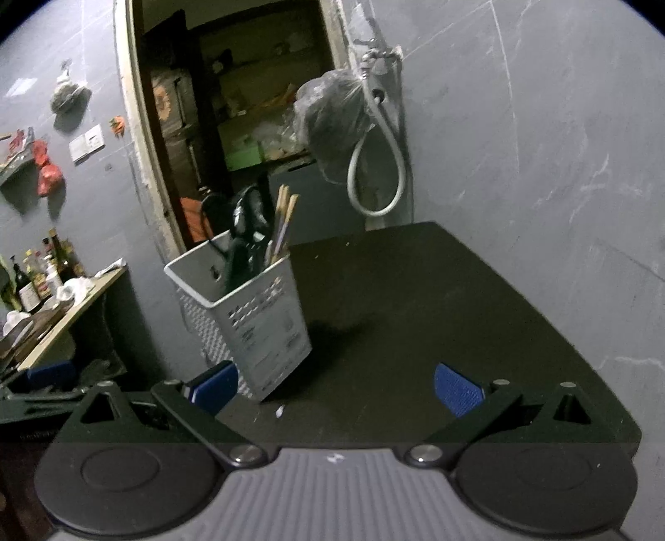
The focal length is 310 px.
closest to lens, pixel (x=158, y=190) or pixel (x=242, y=294): Pixel (x=242, y=294)
distance pixel (x=158, y=190) to pixel (x=464, y=408): 117.6 centimetres
pixel (x=448, y=72) → pixel (x=242, y=294) length: 54.9 centimetres
which nearer pixel (x=259, y=172) vs pixel (x=432, y=220): Pixel (x=432, y=220)
sensor-to-pixel (x=97, y=338) distance: 100.7 centimetres
pixel (x=464, y=408) depth from viewpoint: 10.1 centimetres
pixel (x=448, y=72) observed depth: 45.7 centimetres
